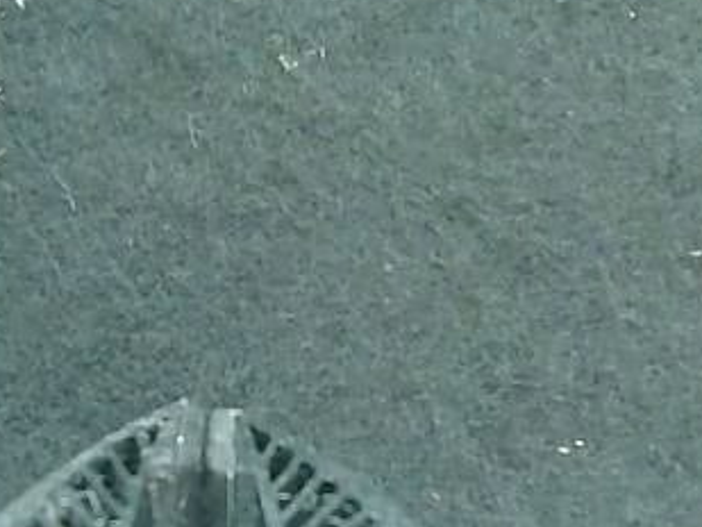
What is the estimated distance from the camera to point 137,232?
0.17 metres

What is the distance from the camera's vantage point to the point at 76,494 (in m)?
0.11

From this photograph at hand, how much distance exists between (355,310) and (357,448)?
22 mm

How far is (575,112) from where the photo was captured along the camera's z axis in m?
0.17

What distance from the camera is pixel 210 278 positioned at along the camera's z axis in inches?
6.61

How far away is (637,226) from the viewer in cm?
17.0

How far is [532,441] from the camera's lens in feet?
0.53

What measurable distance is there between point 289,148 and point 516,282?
0.144ft

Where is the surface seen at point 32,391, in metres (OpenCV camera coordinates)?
(-0.052, 0.021, 0.164)

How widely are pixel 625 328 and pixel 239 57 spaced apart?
7.8cm

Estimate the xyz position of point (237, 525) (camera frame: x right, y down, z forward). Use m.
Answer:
(-0.014, 0.032, 0.124)

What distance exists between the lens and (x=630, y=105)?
0.17 m

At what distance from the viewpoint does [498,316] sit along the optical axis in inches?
6.56

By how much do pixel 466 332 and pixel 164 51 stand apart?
0.232 ft

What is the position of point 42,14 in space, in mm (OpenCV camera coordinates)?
(-54, -44, 178)

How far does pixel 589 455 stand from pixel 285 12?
3.52 inches

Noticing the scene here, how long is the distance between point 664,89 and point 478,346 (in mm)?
53

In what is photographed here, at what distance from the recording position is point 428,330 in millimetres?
166
